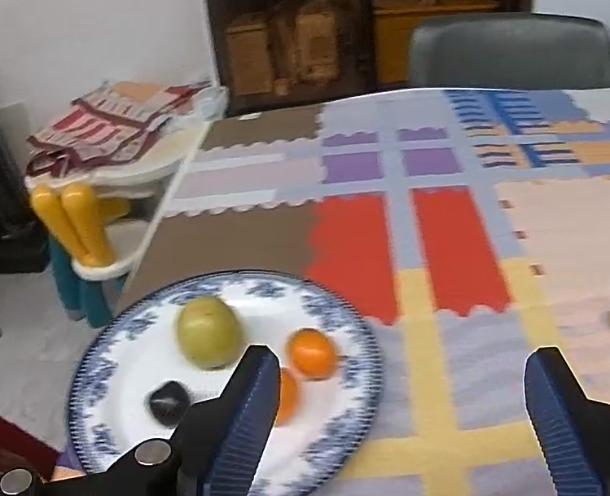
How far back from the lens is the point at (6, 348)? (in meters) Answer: 1.448 meters, roughly.
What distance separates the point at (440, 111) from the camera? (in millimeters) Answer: Depth: 642 millimeters.
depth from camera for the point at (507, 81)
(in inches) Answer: It's 27.6 inches away.
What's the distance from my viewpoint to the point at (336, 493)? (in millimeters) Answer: Roughly 256 millimeters.
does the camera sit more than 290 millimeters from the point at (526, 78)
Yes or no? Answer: Yes.
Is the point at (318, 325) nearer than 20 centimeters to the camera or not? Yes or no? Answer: No.
